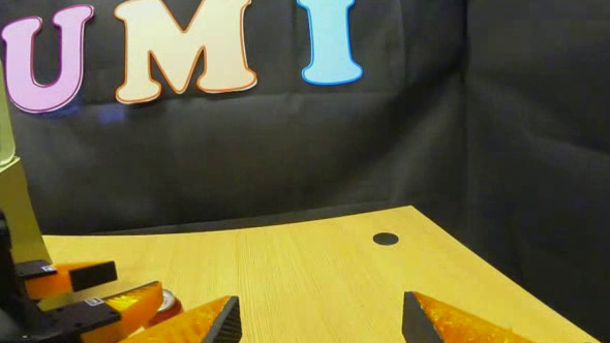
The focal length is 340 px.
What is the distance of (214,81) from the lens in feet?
2.52

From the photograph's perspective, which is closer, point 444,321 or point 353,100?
point 444,321

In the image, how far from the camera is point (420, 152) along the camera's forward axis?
3.056 ft

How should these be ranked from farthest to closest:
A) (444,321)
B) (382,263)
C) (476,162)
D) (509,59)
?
(476,162), (509,59), (382,263), (444,321)

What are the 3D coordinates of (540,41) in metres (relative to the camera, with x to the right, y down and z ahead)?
(0.567, -0.360, 0.622)

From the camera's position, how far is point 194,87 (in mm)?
760

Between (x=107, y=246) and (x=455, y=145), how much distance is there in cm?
98.6

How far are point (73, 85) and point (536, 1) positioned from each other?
1.17 metres

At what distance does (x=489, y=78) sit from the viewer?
0.82 metres

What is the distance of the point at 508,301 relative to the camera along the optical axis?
426mm

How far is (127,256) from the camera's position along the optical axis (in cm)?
61.7

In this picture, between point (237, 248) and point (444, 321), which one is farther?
point (237, 248)

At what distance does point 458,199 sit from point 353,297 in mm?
662

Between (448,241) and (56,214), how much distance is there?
0.97 meters

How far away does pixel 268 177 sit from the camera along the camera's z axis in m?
0.85

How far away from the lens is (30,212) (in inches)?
14.23

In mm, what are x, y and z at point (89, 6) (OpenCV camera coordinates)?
(-551, -481, 640)
